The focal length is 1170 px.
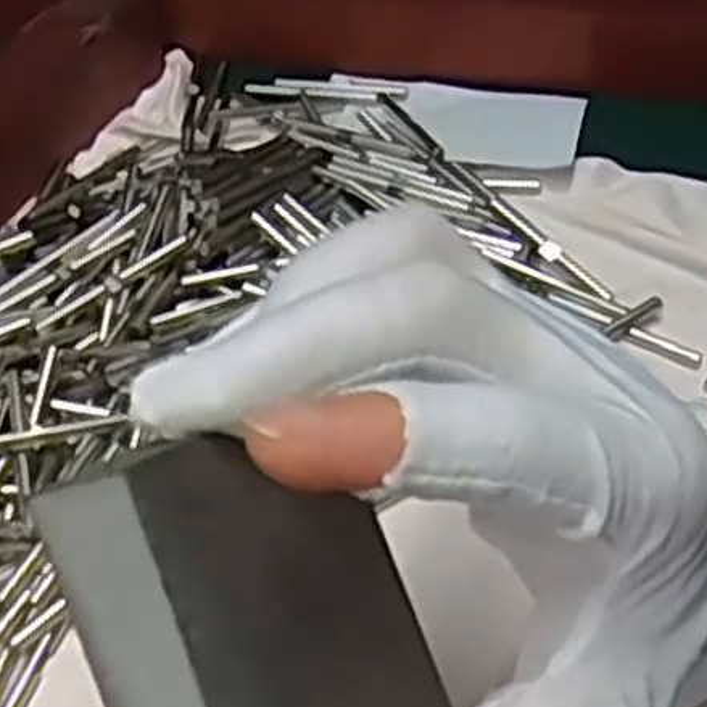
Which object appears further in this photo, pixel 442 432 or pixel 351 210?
pixel 351 210

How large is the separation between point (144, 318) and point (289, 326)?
194 millimetres

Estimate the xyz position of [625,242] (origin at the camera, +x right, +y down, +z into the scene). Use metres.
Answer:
(0.094, -0.038, 0.396)

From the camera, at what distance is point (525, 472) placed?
0.562 feet

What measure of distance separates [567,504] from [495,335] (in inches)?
1.19

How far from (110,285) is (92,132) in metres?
0.099

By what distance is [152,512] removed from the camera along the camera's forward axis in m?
0.167

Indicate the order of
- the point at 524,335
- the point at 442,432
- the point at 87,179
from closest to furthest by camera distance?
the point at 442,432 < the point at 524,335 < the point at 87,179

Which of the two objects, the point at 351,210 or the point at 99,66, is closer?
the point at 351,210

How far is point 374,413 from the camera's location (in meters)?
0.164

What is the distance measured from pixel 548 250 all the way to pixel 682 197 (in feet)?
0.200

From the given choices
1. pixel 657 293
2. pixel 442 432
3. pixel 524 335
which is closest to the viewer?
pixel 442 432

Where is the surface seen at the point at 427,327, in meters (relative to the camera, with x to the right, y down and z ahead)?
(0.012, -0.004, 0.185)

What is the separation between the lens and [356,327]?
0.595 feet

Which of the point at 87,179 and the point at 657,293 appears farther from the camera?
the point at 87,179

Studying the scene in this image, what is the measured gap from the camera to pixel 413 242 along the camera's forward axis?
20.8cm

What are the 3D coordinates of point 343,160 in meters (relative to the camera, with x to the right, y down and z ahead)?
(-0.003, -0.069, 0.417)

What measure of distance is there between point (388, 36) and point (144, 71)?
0.098 m

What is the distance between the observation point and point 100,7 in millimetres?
447

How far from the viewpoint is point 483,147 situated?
0.426 m

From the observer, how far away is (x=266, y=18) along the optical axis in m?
0.479

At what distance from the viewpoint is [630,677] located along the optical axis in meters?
0.204

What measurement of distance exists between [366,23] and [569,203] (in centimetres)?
12.0
